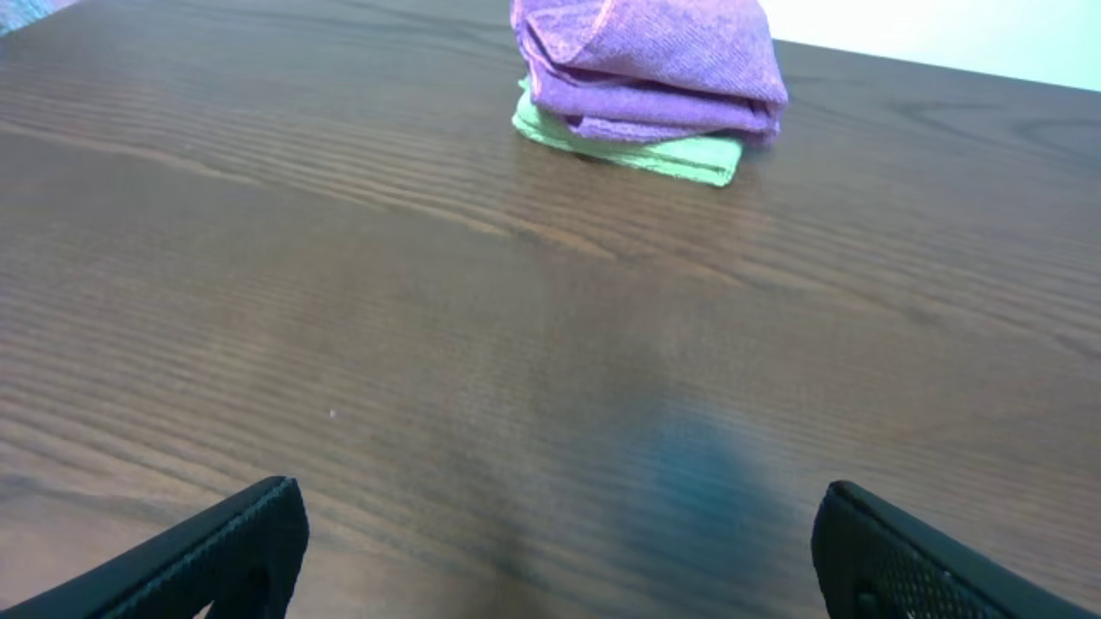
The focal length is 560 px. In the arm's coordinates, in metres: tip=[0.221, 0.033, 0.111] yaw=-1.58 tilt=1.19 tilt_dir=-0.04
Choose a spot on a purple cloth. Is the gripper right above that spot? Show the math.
Purple cloth: at (651, 69)
Where the gripper would land: below the picture
Error right in the picture: about 0.055 m
Error up in the picture: about 0.263 m
Picture right, in the arm's axes = (cos(yaw), sin(yaw)) = (cos(-1.58), sin(-1.58)) = (-0.009, -1.000)
Picture up, in the arm's axes = (-sin(yaw), cos(yaw)) = (1.000, -0.009)
Move = error right * picture right + error up * picture up = 0.055 * (-0.009, -1.000) + 0.263 * (1.000, -0.009) = (0.263, -0.057) m
Goal = tip + move = (0.221, 0.033) + (0.263, -0.057) = (0.484, -0.024) m
Length of the move = sqrt(0.263^2 + (-0.057)^2) = 0.269 m
Lined up (within 0.02 m)? 0.269 >= 0.02, so no
